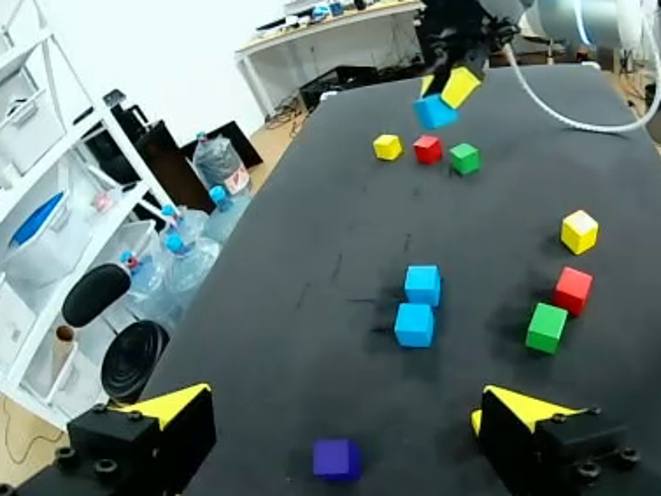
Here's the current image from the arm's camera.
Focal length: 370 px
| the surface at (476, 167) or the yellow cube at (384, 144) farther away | the yellow cube at (384, 144) |
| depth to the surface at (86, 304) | 106 centimetres |
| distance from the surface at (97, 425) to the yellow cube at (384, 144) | 56 centimetres |
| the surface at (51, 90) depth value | 127 centimetres |
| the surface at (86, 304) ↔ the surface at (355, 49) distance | 306 centimetres |
